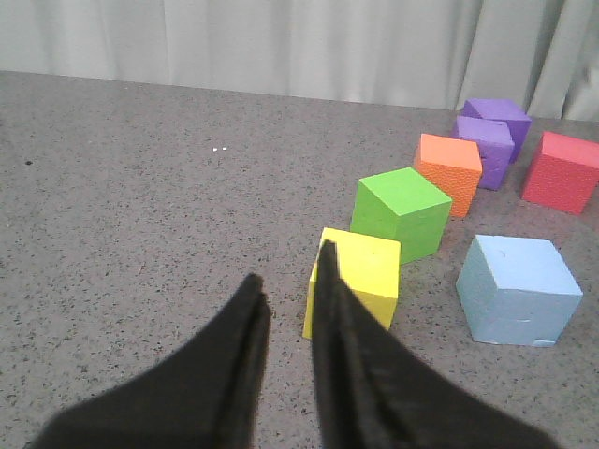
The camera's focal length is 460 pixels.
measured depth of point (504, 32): 63 cm
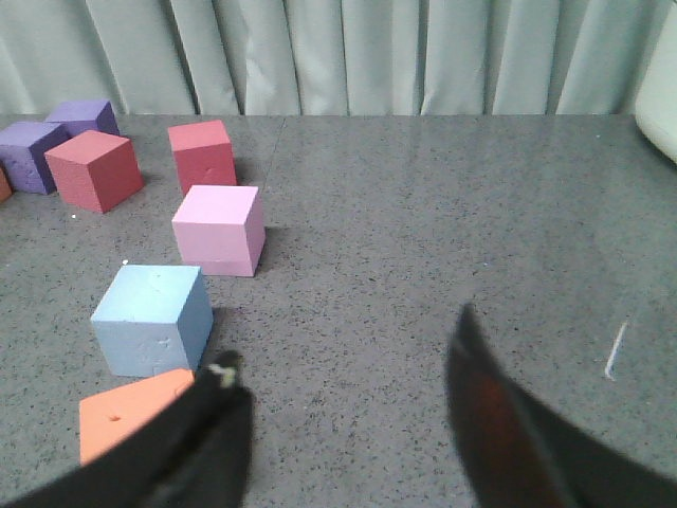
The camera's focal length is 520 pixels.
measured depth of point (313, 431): 35 cm
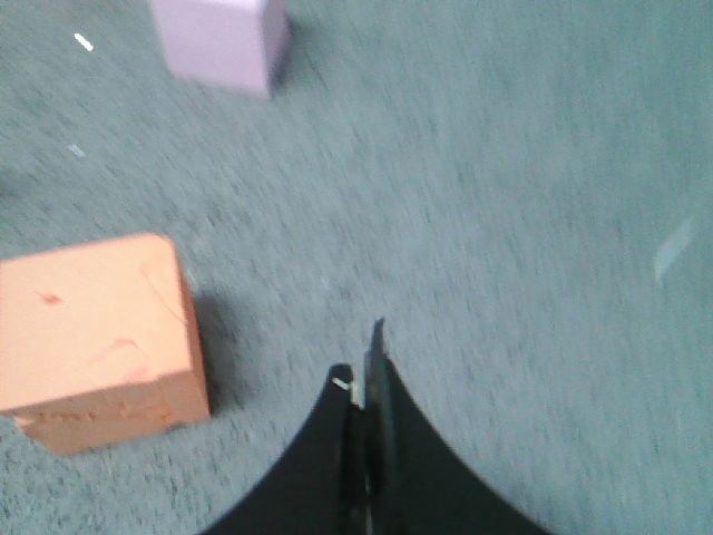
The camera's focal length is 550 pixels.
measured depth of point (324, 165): 33 cm
